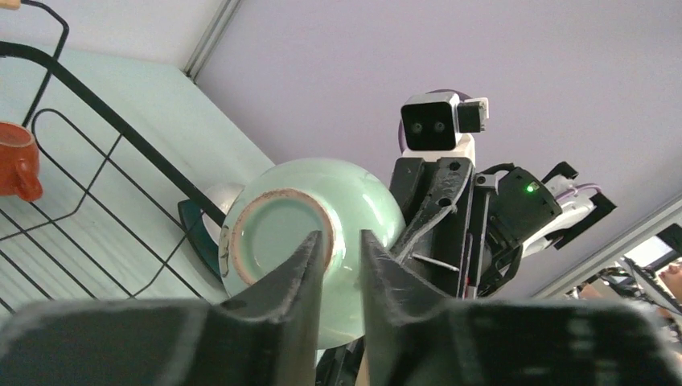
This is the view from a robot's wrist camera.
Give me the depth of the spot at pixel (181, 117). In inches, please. approx. 28.0in
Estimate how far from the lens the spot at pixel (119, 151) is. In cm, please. approx. 52.8cm
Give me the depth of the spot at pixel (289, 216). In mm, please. approx. 165mm
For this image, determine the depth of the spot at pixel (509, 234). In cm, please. approx. 29.3cm
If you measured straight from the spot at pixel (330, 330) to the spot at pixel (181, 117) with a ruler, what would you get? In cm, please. approx. 67.6cm
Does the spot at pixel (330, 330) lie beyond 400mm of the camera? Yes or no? no
